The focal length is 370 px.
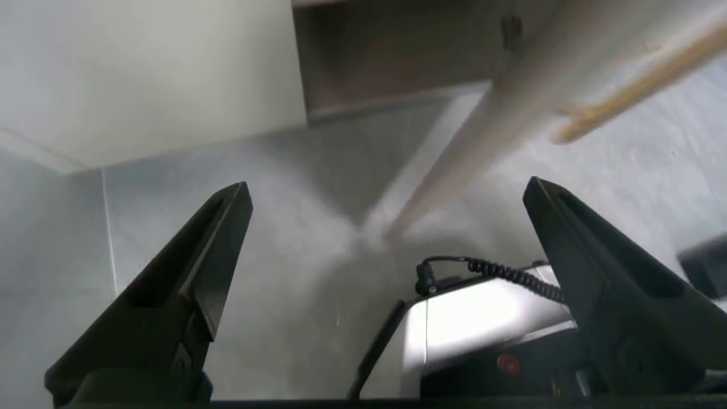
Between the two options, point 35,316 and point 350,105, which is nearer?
point 35,316

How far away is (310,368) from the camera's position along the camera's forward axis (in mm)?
663

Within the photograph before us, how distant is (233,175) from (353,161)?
0.760 feet

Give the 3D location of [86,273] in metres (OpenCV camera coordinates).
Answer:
(-0.430, 0.099, 0.586)

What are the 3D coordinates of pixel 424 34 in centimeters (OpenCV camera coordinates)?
(11.6, -31.7, 67.0)

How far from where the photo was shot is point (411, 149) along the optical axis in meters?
0.762

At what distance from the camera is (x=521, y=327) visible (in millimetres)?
551

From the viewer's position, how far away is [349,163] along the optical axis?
0.739 m

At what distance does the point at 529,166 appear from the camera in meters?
0.784

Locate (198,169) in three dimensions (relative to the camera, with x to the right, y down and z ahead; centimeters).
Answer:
(-30.3, -7.6, 70.0)

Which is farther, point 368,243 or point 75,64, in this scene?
point 368,243

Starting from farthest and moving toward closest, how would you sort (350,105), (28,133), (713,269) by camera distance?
(713,269) → (350,105) → (28,133)

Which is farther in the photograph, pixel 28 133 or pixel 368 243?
pixel 368 243

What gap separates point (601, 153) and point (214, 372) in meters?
0.900

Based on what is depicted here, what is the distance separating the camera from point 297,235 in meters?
0.703

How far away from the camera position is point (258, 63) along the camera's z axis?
0.435 metres

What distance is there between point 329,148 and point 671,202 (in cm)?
76.5

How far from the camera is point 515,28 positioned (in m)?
0.609

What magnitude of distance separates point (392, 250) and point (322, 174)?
20.1 cm

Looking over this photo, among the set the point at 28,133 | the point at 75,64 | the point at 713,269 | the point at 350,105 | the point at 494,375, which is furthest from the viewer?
the point at 713,269

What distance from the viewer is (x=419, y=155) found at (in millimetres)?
763

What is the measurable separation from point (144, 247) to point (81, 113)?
0.302 metres

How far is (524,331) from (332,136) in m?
0.483
